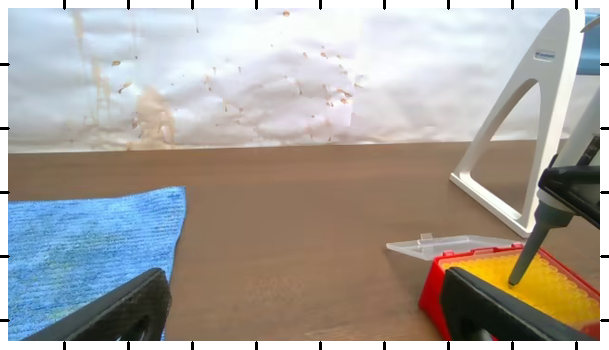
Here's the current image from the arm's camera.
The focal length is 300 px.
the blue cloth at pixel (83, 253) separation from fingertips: 33.7 cm
